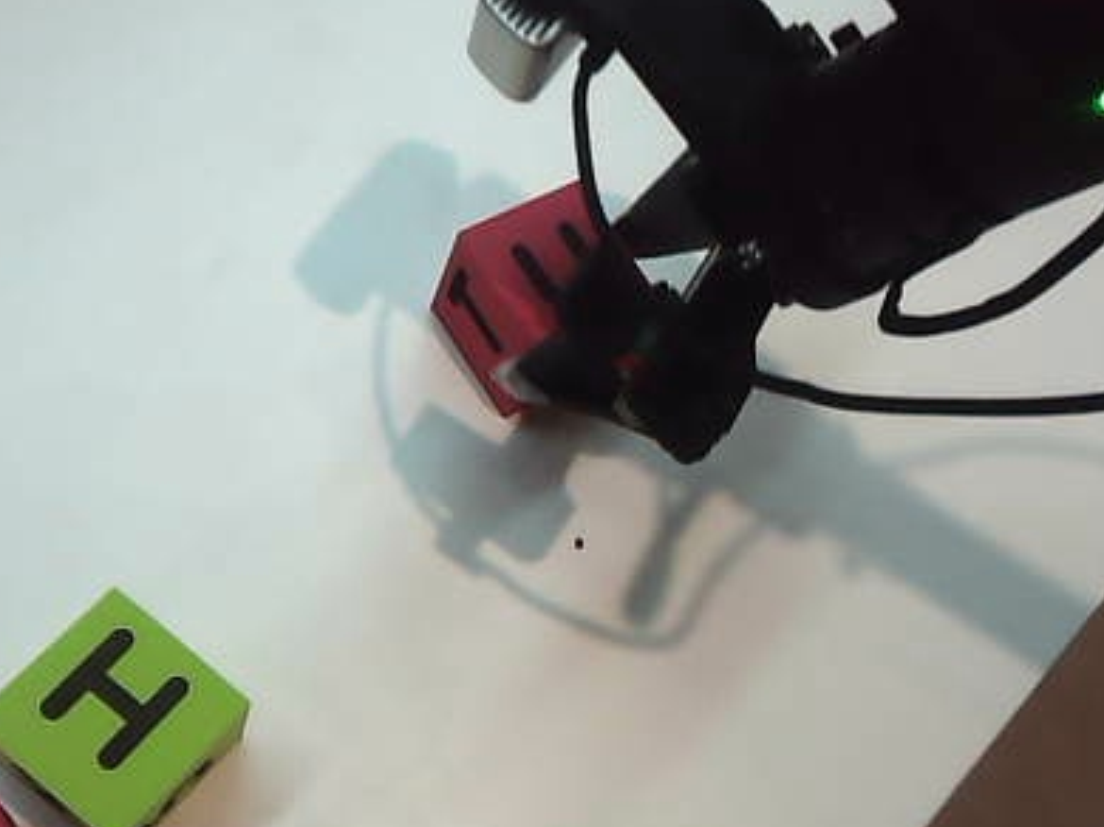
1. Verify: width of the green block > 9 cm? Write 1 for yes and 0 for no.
0
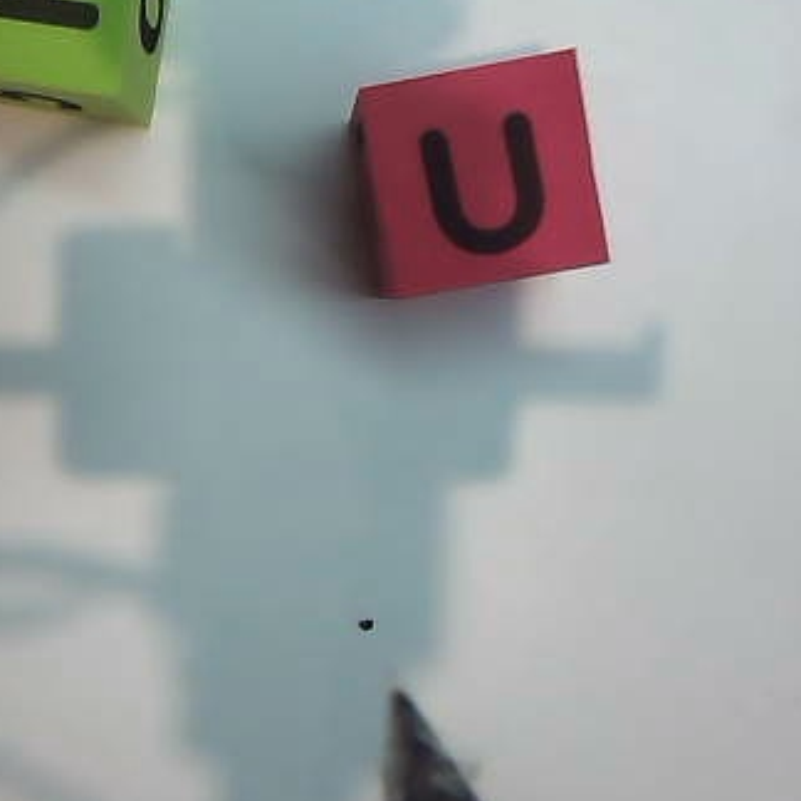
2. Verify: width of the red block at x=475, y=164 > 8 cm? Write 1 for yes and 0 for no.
0
